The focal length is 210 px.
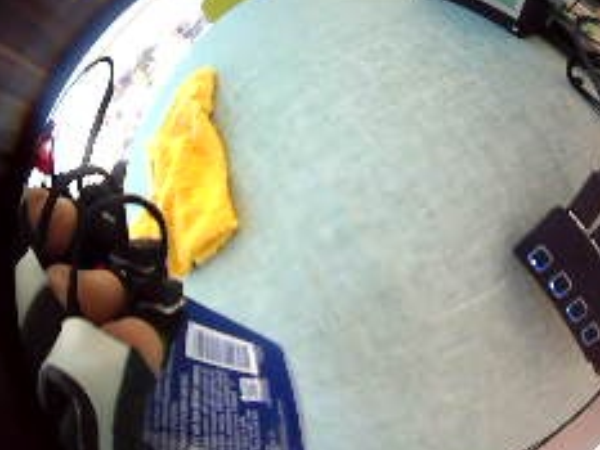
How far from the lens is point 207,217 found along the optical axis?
0.16 m

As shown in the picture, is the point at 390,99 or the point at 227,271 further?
the point at 227,271

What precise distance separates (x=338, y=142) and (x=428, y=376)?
167mm

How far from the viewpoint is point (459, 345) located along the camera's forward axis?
0.281ft

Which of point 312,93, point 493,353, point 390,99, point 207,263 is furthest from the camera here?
point 207,263

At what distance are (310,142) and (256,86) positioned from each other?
0.10 m

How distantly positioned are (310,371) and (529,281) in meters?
0.16

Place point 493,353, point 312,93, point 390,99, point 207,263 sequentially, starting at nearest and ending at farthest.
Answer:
point 493,353
point 390,99
point 312,93
point 207,263

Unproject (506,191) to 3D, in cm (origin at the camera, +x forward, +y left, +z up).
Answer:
(8.0, -11.6, 2.5)

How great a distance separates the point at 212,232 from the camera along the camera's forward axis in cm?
15.5

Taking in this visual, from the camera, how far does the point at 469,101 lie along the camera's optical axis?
9.2 centimetres

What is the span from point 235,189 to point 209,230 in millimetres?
41

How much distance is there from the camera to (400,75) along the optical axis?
0.381ft

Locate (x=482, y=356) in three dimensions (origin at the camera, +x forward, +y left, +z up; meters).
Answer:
(0.076, -0.108, -0.080)

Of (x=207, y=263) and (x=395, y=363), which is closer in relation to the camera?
(x=395, y=363)

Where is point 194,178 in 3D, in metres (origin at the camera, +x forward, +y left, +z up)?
(0.169, 0.093, 0.041)

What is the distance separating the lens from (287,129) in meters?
0.15

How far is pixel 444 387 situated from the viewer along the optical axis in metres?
0.09

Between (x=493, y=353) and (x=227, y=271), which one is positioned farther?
(x=227, y=271)

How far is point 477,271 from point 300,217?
116 mm

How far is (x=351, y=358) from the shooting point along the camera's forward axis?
0.388 feet

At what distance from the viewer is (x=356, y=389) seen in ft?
0.38

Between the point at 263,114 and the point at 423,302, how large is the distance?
18.7 centimetres
